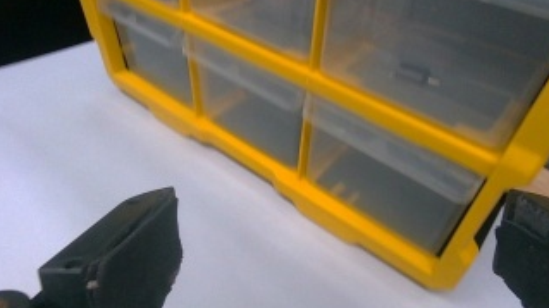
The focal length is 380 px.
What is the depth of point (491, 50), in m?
0.164
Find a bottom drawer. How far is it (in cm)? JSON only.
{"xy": [405, 186], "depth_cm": 23.4}
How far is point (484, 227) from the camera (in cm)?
21.6
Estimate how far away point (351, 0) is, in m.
0.194
